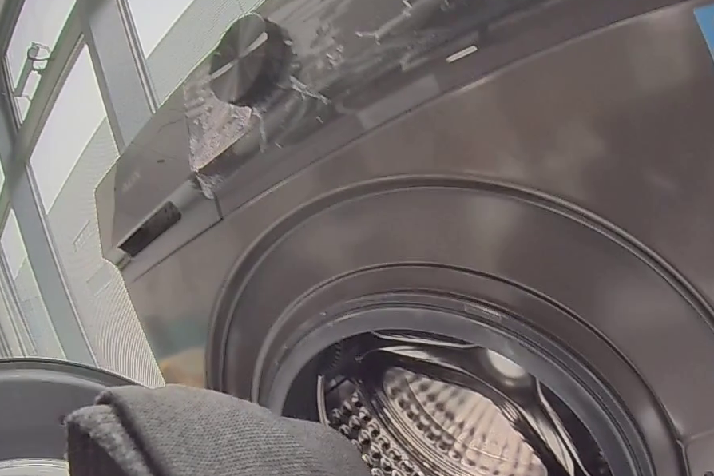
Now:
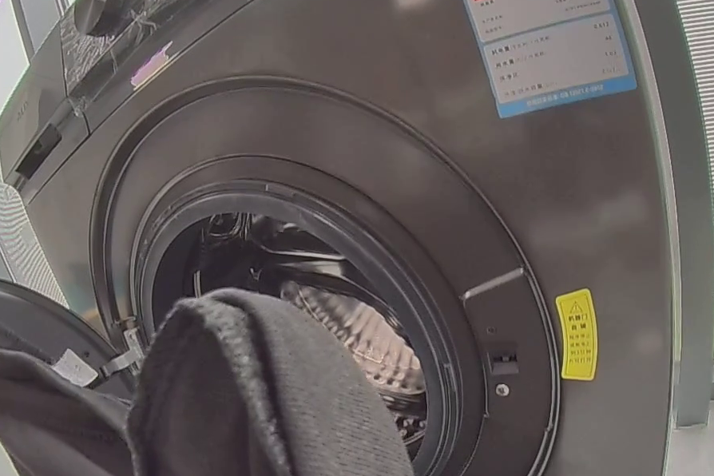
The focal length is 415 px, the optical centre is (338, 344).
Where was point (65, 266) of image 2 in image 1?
[171, 355]
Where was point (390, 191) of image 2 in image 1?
[620, 324]
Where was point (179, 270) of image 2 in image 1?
[312, 372]
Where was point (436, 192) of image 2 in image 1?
[676, 331]
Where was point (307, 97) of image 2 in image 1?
[531, 208]
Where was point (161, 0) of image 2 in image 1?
[339, 69]
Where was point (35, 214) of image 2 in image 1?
[138, 293]
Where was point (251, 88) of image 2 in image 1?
[455, 188]
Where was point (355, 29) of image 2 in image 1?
[602, 135]
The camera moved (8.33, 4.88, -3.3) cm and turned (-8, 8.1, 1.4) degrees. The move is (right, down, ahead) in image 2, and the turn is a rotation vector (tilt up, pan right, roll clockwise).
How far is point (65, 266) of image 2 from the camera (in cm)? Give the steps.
Same point in image 1: (171, 355)
Lens distortion: too large to triangulate
Estimated depth ~ 43.0 cm
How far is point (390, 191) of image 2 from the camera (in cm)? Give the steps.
Same point in image 1: (620, 324)
Lens distortion: too large to triangulate
Estimated depth ~ 23.0 cm
